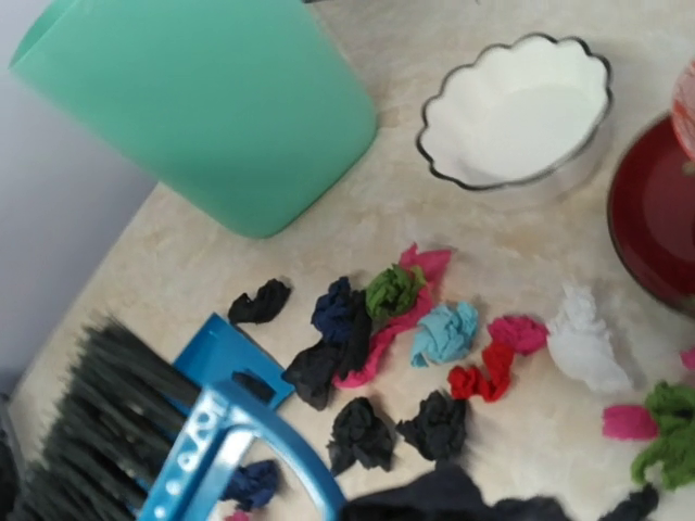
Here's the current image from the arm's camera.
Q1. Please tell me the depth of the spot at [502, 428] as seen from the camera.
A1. 296 mm

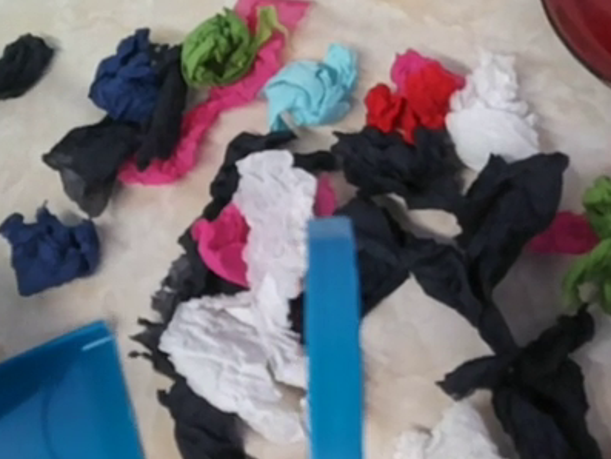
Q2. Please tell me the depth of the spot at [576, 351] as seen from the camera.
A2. 273 mm

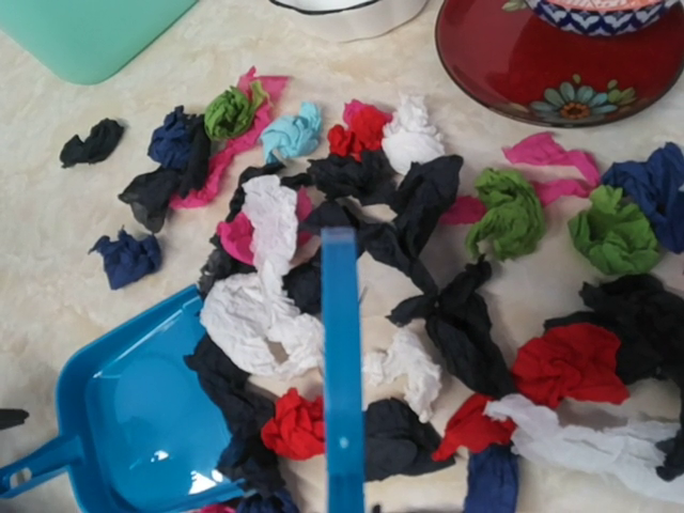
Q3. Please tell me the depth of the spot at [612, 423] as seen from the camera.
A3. 238 mm

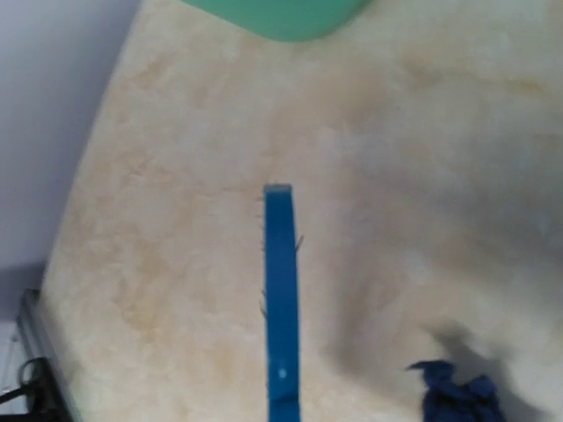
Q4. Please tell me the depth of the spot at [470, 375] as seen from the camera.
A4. 168 mm

